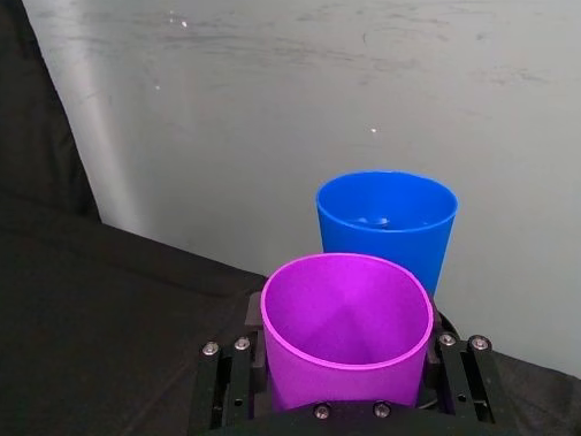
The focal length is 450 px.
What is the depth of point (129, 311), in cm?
39.6
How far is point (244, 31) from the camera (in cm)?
68.1
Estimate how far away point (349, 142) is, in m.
0.676
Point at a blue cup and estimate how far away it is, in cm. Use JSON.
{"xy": [394, 216], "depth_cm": 23.0}
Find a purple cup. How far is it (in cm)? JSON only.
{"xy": [348, 318], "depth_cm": 16.0}
